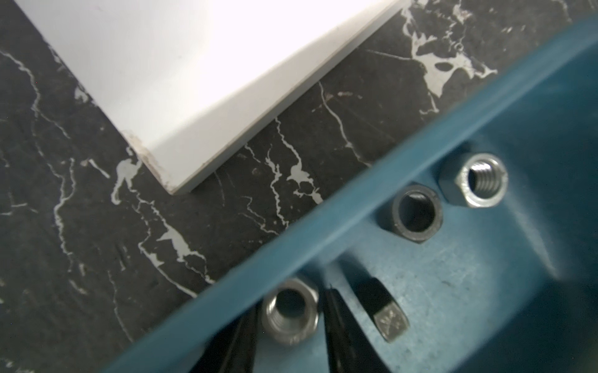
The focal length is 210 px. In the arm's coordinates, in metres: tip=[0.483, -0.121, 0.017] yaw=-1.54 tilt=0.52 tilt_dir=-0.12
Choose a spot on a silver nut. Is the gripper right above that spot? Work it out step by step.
Silver nut: pixel (290, 311)
Where the gripper would land: (292, 295)
Gap right in the picture: about 0.000 m
Gap up in the picture: about -0.007 m
Picture right, in the arm's axes = (cos(yaw), sin(yaw)) = (cos(-1.54), sin(-1.54)) = (0.031, -1.000)
Picture up, in the arm's axes = (-sin(yaw), cos(yaw)) = (1.000, 0.031)
Move = gap right * picture right + gap up * picture up = 0.000 * (0.031, -1.000) + (-0.007) * (1.000, 0.031) = (-0.007, 0.000) m
Target = tip + move = (0.483, -0.121) + (-0.007, 0.000) = (0.476, -0.121) m
Distance to move = sqrt((-0.007)^2 + 0.000^2) = 0.007 m
Lined up (within 0.02 m)? 0.007 < 0.02, so yes
